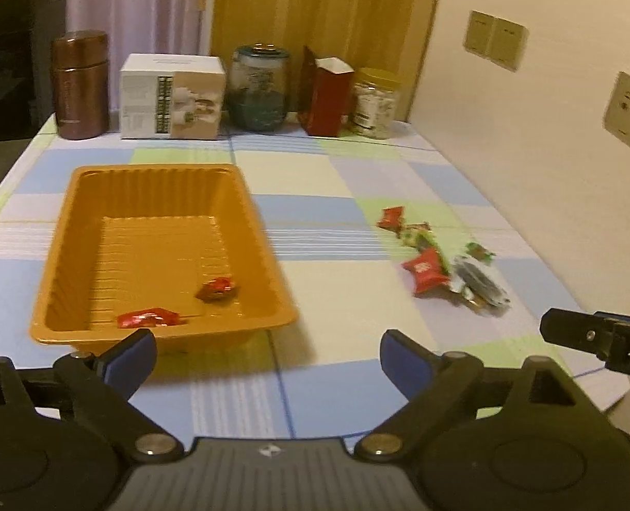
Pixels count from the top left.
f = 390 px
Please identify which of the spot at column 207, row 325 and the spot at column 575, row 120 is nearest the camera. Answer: The spot at column 207, row 325, I think.
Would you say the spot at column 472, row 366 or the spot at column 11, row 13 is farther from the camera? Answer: The more distant is the spot at column 11, row 13.
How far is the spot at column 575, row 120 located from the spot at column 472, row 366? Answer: 59.1 centimetres
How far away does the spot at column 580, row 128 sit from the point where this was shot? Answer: I'd estimate 47.3 centimetres.
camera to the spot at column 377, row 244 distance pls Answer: Somewhere near 51.9 centimetres.
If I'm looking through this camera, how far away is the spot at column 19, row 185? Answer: The spot at column 19, row 185 sits about 45.6 centimetres away.
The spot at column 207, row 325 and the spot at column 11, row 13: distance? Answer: Around 86.0 centimetres.
